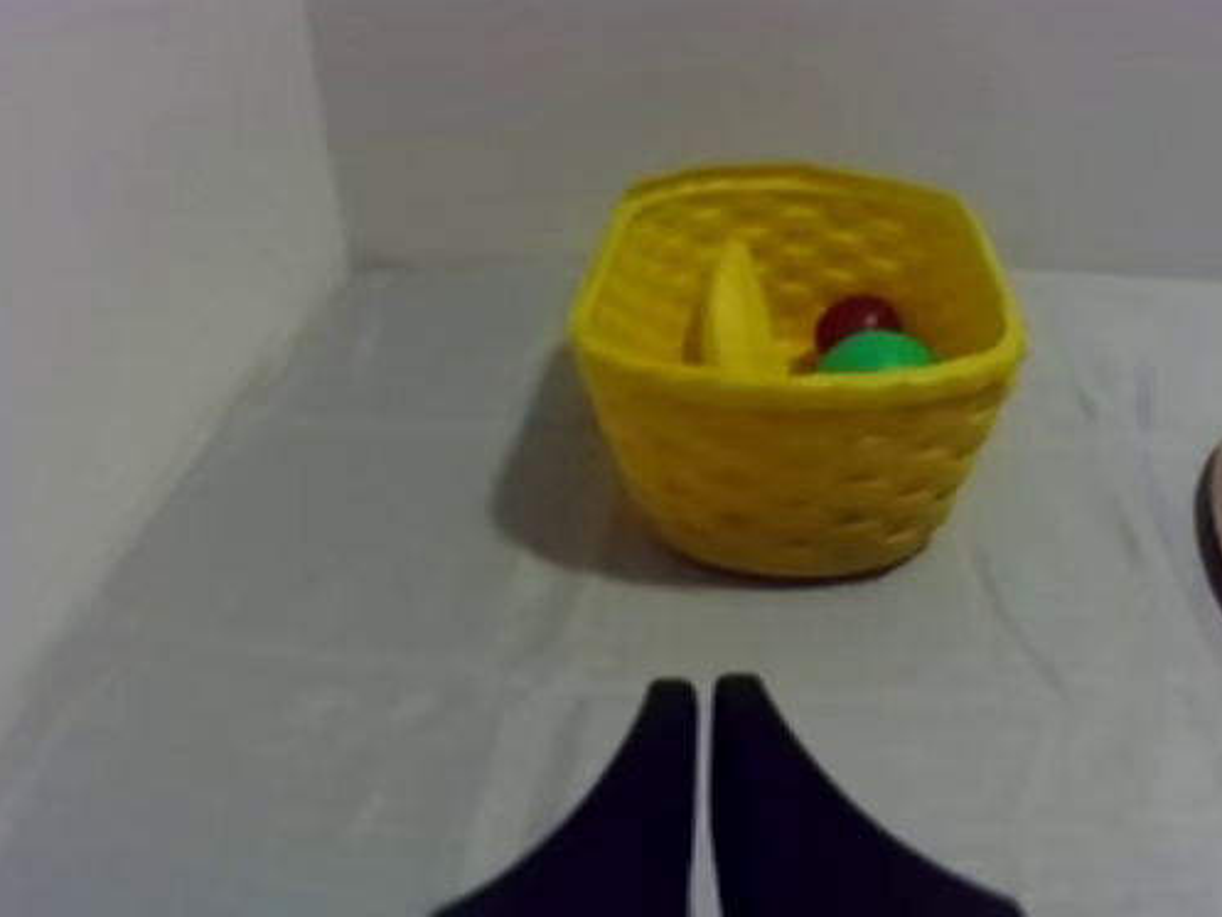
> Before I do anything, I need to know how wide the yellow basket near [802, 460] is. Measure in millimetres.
About 169 millimetres.
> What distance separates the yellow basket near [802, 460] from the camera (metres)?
Roughly 0.348 metres from the viewpoint.
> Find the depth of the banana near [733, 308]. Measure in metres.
Maybe 0.515 metres.
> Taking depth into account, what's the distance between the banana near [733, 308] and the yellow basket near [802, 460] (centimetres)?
approx 18.8 centimetres
